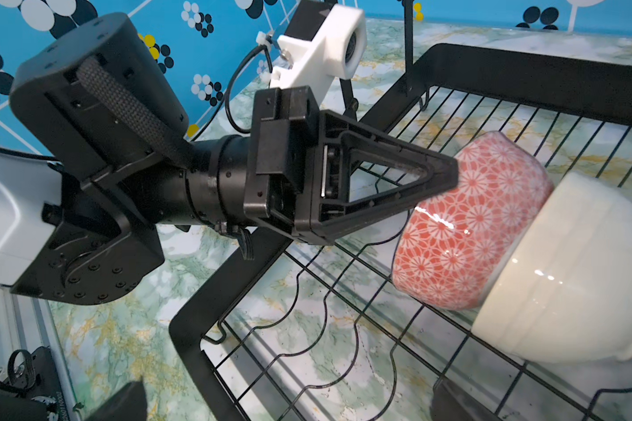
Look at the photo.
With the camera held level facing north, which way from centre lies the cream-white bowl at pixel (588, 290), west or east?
east

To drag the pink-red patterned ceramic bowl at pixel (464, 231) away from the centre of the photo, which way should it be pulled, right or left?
right

